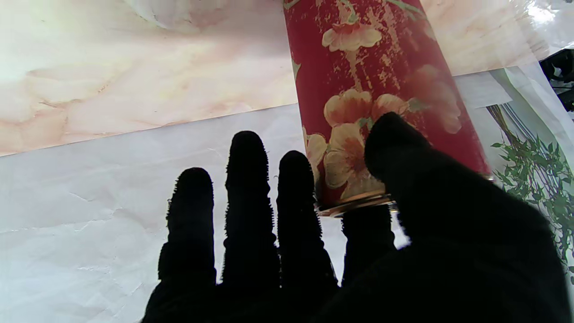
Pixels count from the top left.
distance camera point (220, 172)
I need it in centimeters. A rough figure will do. 33 cm
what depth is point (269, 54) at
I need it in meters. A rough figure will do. 0.25 m
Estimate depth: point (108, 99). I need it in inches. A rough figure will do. 9 in
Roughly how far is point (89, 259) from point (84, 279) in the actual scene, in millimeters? 18 mm
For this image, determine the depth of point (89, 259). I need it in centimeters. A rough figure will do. 25 cm
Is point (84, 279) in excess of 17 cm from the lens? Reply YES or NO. YES
